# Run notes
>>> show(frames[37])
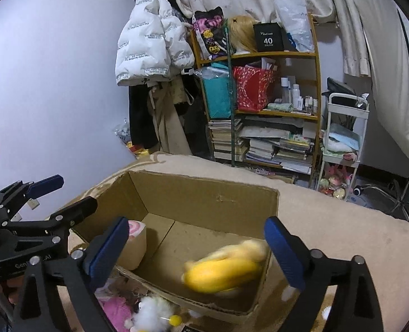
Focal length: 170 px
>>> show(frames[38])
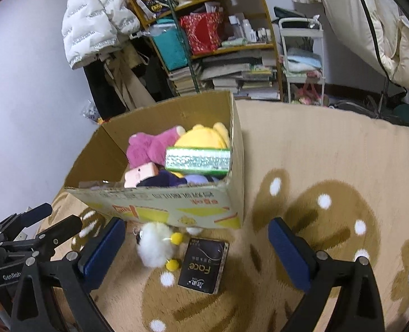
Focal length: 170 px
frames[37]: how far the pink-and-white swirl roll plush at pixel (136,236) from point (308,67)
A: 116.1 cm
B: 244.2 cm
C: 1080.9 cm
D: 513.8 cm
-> A
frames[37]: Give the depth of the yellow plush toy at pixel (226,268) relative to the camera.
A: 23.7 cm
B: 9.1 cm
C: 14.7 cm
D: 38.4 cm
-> C
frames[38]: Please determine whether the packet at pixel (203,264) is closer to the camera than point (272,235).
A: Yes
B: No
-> B
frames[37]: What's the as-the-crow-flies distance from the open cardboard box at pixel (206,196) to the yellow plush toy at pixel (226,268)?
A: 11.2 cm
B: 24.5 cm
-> A
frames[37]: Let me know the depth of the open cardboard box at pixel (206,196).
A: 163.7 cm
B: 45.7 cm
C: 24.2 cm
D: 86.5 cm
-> C
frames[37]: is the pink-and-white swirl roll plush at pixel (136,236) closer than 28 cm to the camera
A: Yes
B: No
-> A
